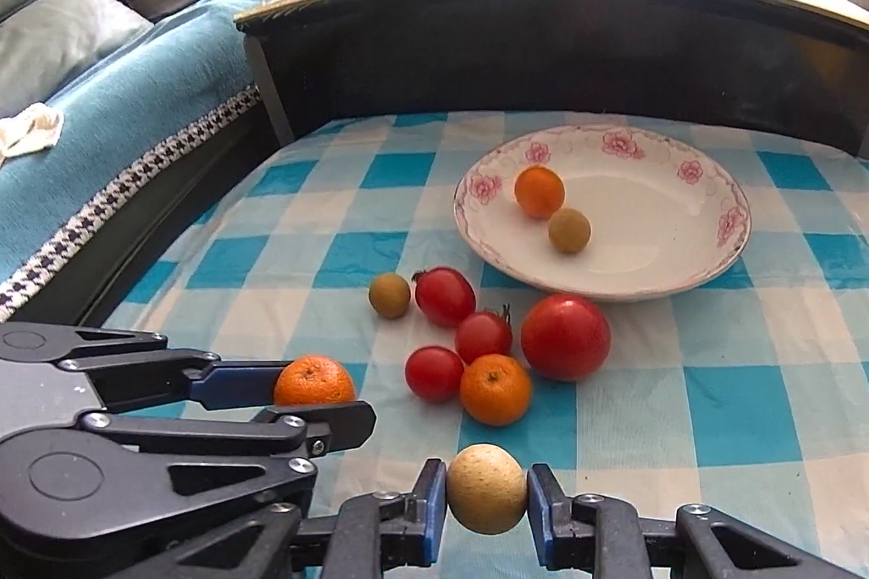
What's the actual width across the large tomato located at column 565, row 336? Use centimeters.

4.4 cm

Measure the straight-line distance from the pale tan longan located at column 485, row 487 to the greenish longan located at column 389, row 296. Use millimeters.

171 mm

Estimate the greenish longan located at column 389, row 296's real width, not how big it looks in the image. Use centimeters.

2.5 cm

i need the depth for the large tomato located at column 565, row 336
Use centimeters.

21.8 cm

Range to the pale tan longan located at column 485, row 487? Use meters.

0.124 m

